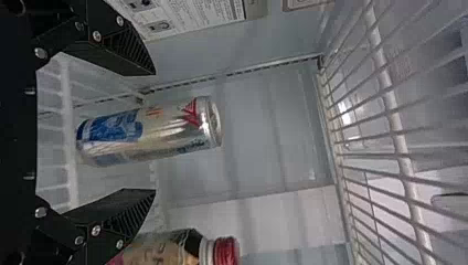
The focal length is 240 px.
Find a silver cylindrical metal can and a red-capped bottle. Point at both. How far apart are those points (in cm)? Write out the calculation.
Silver cylindrical metal can: at (149, 131), depth ≈ 21.9 cm
Red-capped bottle: at (160, 250), depth ≈ 21.7 cm
Difference in the image plane ≈ 10.8 cm
Depth difference = 21.9 − 21.7 = 0.2 cm
Straight-line distance = √(difference in the image plane² + depth difference²) = √(10.8² + 0.2²) = 10.8 cm
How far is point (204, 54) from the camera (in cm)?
29.0
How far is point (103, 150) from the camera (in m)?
0.225
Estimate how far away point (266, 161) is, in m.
0.377
